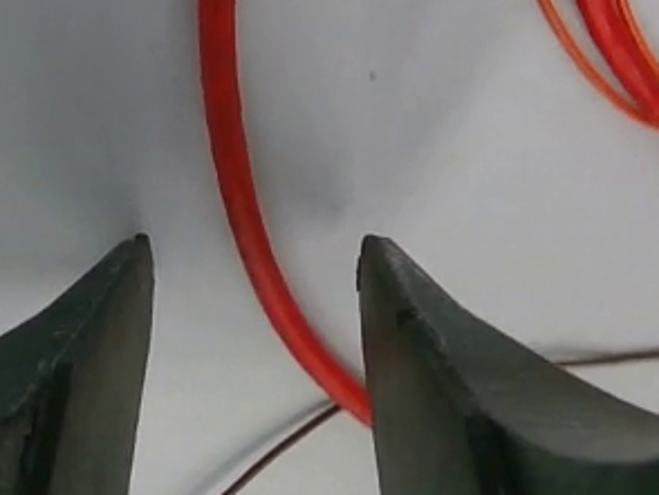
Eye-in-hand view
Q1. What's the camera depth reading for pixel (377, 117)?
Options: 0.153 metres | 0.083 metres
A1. 0.153 metres

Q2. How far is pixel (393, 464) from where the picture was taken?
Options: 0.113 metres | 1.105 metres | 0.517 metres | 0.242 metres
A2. 0.113 metres

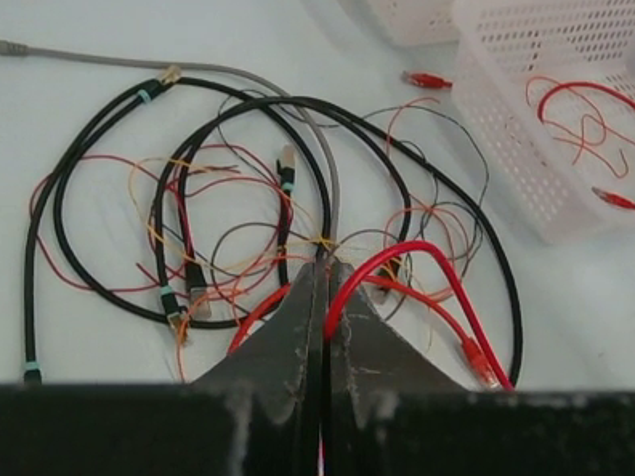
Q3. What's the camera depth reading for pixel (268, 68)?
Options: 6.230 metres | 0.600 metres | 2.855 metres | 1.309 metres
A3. 0.600 metres

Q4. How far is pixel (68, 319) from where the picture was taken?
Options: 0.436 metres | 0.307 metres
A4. 0.436 metres

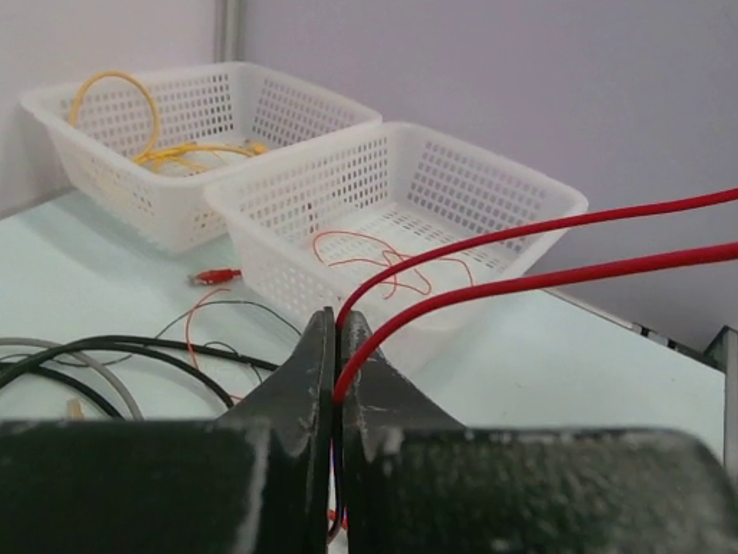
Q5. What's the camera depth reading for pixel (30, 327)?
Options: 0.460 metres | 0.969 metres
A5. 0.460 metres

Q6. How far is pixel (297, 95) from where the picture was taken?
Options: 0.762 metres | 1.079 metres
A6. 0.762 metres

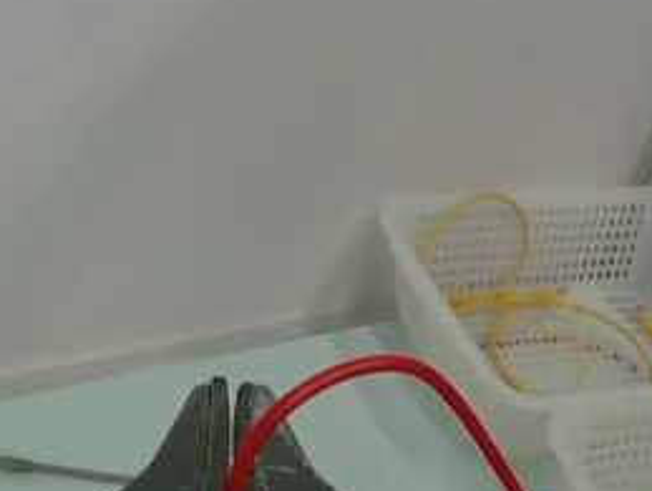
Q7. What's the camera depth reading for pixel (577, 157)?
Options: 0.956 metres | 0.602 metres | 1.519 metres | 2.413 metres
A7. 0.956 metres

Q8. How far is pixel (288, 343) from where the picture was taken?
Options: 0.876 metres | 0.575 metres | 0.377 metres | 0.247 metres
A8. 0.876 metres

